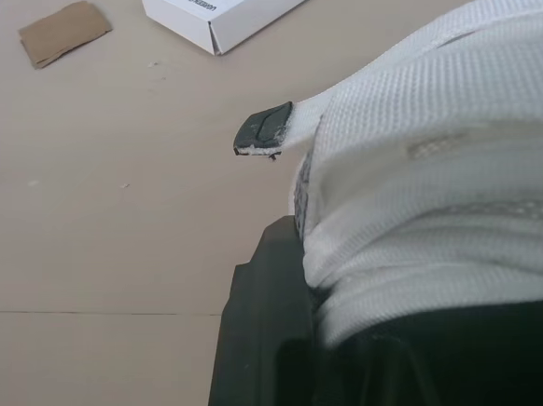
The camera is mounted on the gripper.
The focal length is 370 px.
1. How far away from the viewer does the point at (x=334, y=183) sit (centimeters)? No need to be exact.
About 6 cm from the camera.
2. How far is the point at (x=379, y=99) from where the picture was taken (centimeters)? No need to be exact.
6 cm, roughly.
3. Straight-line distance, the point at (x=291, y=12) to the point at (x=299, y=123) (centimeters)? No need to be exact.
My estimate is 23 cm.
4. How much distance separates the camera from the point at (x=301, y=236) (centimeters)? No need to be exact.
Around 7 cm.
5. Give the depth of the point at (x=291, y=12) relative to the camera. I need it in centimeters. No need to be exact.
About 26 cm.
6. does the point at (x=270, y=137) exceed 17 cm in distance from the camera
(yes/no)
no
